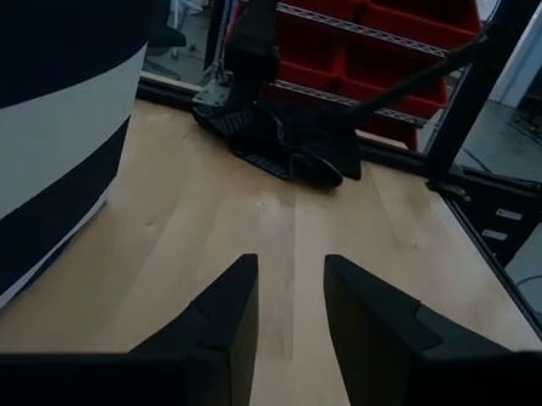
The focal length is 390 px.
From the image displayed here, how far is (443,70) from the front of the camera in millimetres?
617

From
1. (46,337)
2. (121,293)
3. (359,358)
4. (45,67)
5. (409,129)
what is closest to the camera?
(359,358)

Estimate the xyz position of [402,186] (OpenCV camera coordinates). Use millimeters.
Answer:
(206, -26, 623)

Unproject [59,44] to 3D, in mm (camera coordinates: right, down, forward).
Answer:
(-92, -69, 167)

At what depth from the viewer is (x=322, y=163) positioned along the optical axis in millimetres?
533

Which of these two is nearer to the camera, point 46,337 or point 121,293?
point 46,337

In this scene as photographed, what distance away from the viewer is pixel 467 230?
1.794 feet

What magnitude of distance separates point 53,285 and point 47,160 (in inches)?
4.42

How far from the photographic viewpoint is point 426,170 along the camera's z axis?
68.9 cm

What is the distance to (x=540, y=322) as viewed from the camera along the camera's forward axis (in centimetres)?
39.4

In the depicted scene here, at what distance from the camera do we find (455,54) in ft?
1.990

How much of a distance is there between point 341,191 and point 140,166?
0.871ft

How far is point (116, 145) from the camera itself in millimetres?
311

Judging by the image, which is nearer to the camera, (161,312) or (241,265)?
(241,265)

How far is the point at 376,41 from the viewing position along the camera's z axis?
1866mm

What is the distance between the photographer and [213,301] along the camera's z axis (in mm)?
76

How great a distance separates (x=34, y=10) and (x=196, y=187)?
305 mm

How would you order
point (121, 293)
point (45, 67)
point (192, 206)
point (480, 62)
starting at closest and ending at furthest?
1. point (45, 67)
2. point (121, 293)
3. point (192, 206)
4. point (480, 62)

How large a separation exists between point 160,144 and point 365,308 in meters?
0.478

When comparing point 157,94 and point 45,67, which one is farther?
point 157,94

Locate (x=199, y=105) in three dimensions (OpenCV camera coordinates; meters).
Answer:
(-0.117, -0.158, 0.632)

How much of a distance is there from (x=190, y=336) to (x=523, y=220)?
0.792m
